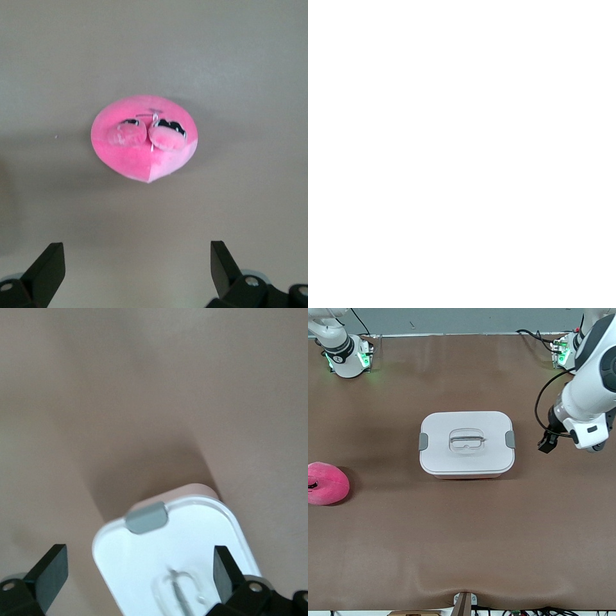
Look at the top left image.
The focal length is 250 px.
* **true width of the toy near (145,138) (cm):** 17.3
